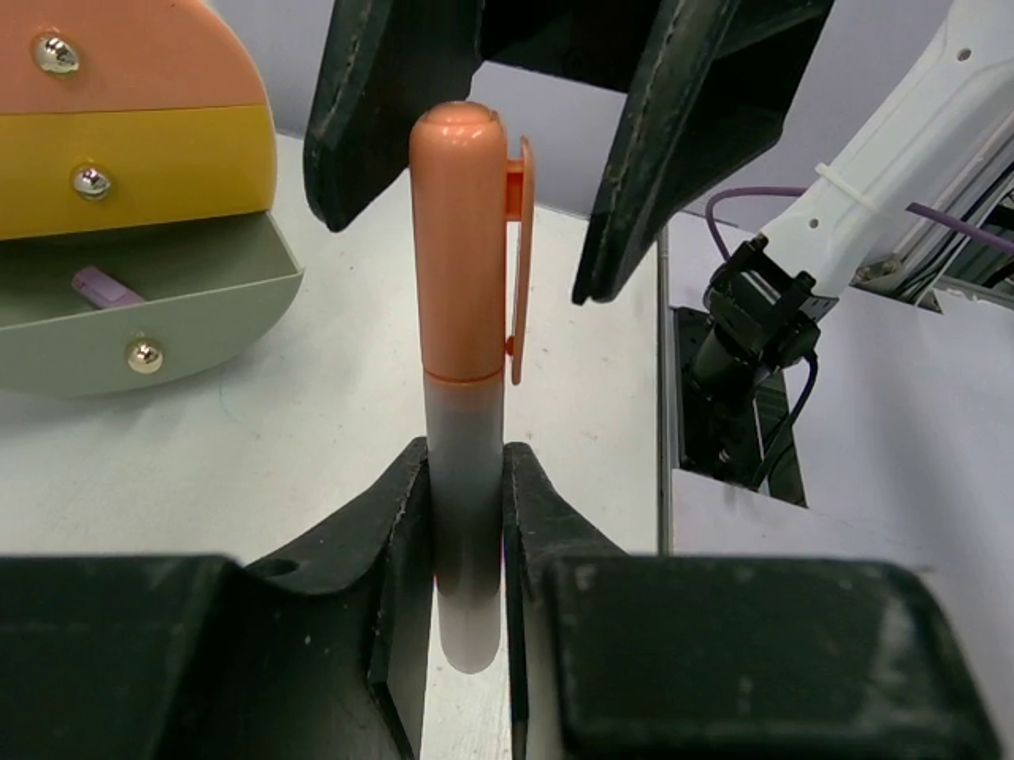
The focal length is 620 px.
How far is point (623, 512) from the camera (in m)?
0.467
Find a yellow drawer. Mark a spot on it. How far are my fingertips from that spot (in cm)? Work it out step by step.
Where the fingertips would meet: pixel (472, 455), depth ≈ 14.9 cm
Yellow drawer: pixel (181, 165), depth ≈ 40.2 cm
Ahead = object depth - fingertip depth = 40.2 - 14.9 = 25.3 cm
Right of the fingertips ≈ -19.9 cm
Down from the fingertips ≈ -16.1 cm
Total distance = √(ahead² + right² + down²) = √(25.3² + (-19.9)² + (-16.1)²) = 36.0 cm
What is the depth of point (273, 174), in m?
0.444
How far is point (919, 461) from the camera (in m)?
0.580
